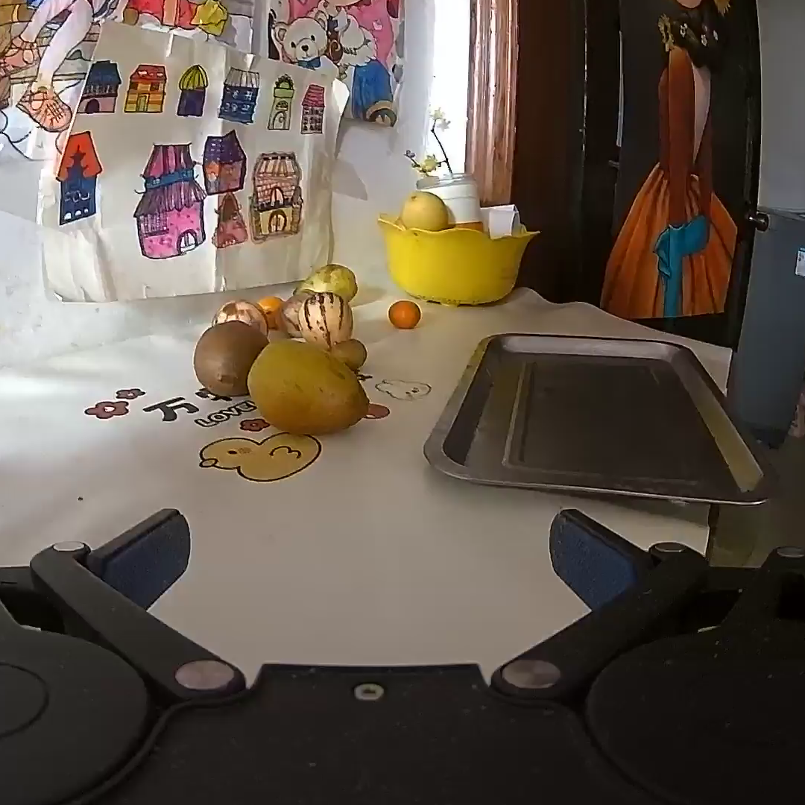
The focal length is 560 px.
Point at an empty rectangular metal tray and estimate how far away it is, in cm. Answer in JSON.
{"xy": [595, 419], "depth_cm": 37.2}
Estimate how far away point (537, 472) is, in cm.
29.5
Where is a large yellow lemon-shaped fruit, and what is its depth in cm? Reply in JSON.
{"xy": [308, 387], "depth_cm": 32.1}
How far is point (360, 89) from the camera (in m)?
0.662
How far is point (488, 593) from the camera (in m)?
0.208
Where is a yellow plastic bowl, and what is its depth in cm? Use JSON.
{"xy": [457, 266], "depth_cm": 64.7}
